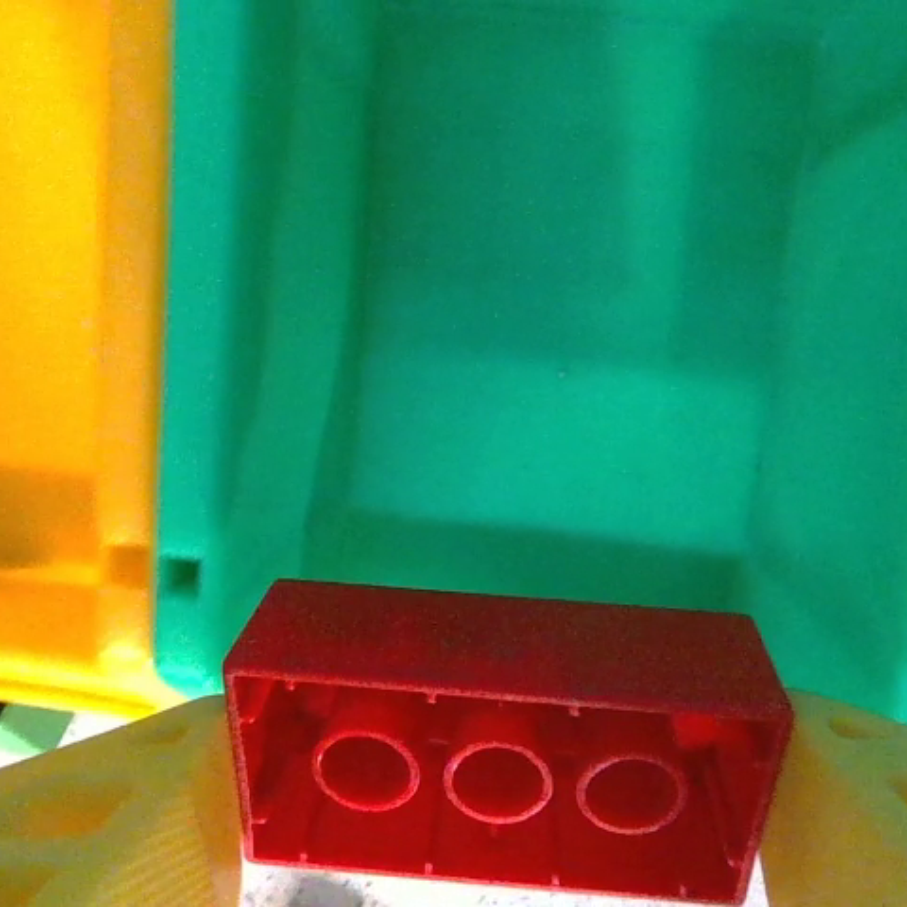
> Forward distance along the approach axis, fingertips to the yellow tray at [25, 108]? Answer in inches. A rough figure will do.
~5 inches
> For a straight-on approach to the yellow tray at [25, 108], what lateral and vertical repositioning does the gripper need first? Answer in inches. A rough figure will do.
left: 5 inches, then up: 3 inches
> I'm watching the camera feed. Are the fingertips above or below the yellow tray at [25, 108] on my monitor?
below
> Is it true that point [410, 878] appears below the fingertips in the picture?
yes
